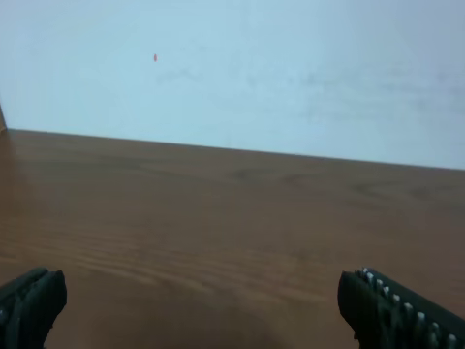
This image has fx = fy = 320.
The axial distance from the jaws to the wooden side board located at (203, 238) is 25.4 cm.
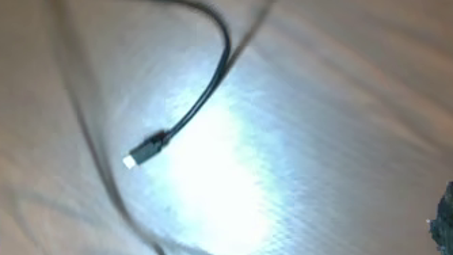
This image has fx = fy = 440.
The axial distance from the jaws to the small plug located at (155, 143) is 19.4 cm.
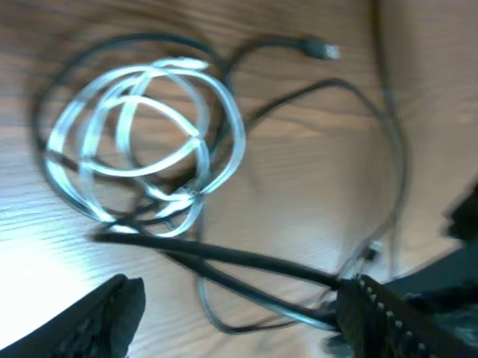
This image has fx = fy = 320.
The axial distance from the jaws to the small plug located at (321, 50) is 24.2 cm.
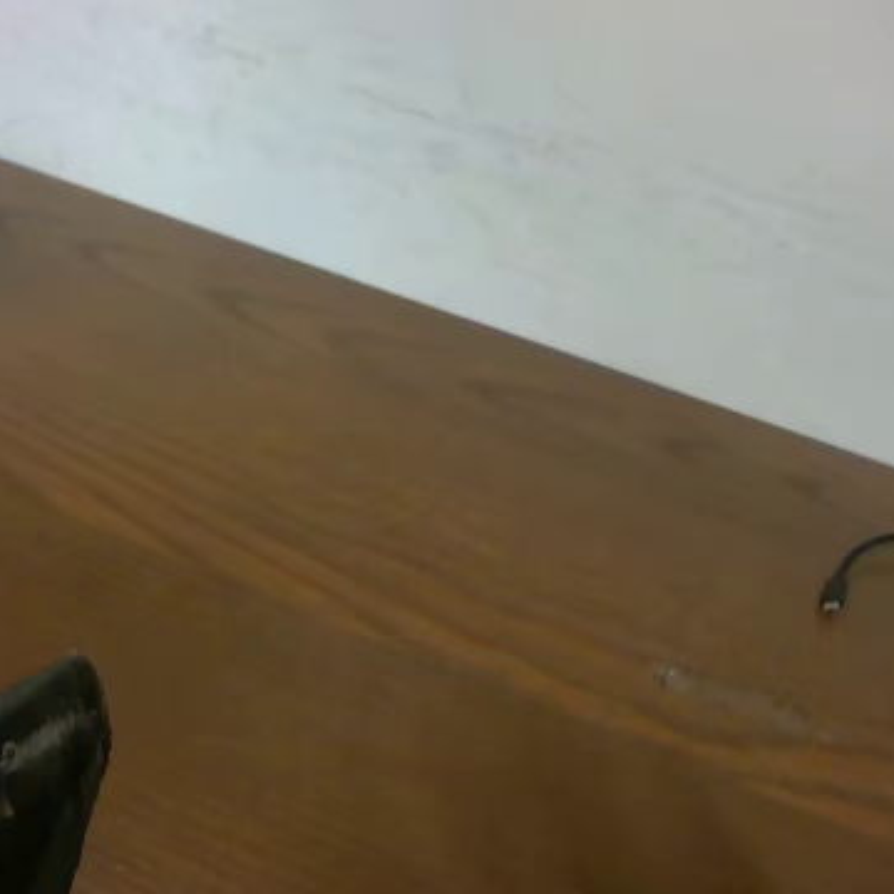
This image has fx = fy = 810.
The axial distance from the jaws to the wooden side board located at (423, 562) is 25.3 cm.
